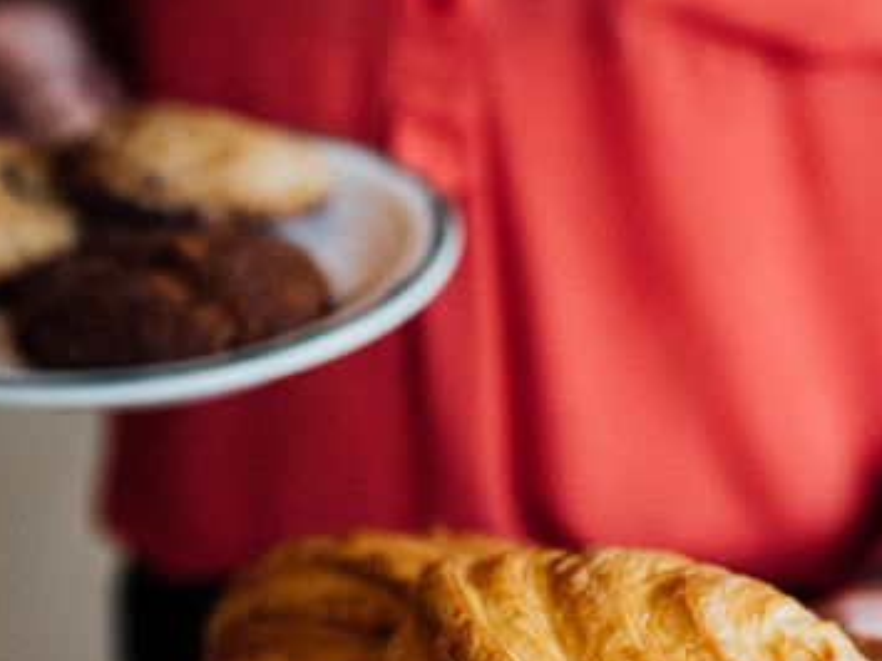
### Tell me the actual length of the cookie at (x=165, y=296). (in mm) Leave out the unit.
95

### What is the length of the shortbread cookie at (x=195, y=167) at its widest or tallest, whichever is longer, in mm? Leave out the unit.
82

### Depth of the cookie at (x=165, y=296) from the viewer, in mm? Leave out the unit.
824

